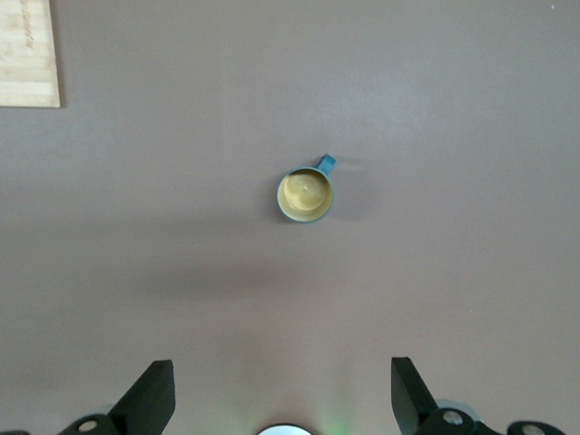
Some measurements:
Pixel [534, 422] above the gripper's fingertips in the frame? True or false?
False.
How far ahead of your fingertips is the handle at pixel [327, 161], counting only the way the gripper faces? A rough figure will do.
43 centimeters.
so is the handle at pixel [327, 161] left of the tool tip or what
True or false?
False.
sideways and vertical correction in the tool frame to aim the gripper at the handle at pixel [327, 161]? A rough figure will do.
Right 5 centimeters, then up 12 centimeters.
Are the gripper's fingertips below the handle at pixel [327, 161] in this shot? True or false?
True.
